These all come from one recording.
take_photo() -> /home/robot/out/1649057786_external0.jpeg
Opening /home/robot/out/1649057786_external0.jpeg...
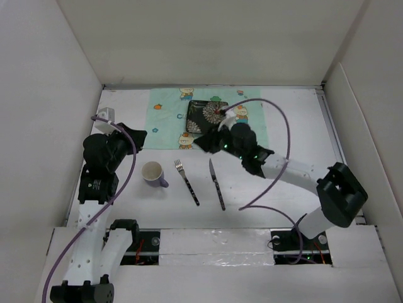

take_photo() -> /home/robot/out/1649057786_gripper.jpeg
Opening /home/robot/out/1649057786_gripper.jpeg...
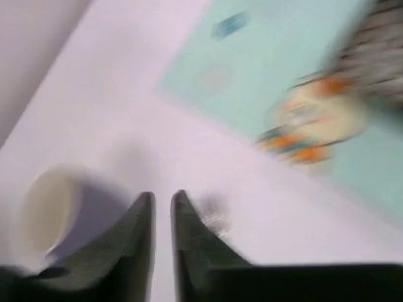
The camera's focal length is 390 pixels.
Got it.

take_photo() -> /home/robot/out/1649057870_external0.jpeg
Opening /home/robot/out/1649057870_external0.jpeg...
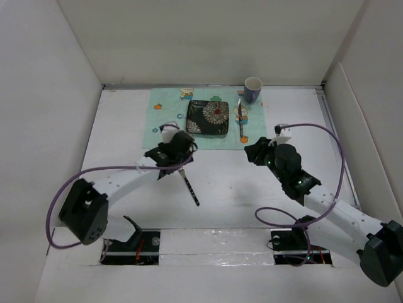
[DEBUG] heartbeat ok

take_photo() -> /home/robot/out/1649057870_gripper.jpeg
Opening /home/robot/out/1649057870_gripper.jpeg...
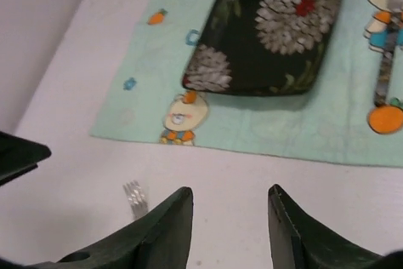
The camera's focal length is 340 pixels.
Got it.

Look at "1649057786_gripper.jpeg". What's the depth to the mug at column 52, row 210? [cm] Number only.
34.9
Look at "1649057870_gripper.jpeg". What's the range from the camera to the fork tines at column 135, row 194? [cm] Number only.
44.9
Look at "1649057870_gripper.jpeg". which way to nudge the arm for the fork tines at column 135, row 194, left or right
left
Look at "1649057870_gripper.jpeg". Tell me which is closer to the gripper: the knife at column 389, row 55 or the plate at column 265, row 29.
knife
